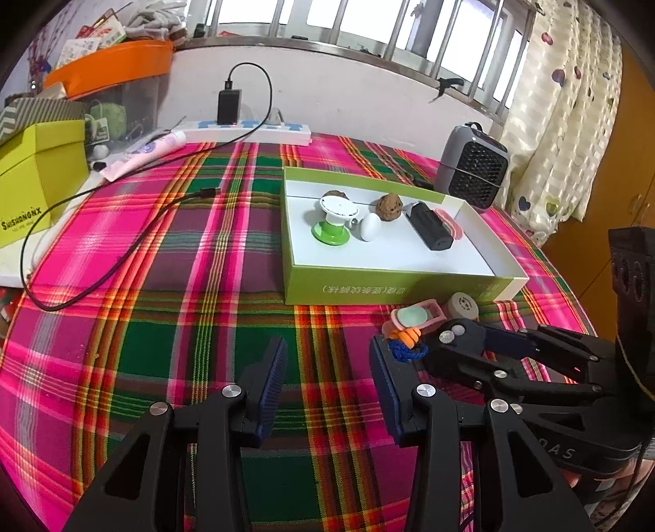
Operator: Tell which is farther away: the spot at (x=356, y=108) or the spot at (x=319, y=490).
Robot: the spot at (x=356, y=108)
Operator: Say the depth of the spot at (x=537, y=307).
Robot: 22.9 cm
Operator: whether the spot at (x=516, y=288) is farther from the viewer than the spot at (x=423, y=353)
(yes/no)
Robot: yes
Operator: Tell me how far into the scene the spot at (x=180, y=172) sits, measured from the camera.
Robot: 25.8 cm
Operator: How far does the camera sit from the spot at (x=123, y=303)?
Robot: 13.0 cm
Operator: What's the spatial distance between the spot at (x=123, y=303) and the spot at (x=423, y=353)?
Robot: 19.5 cm
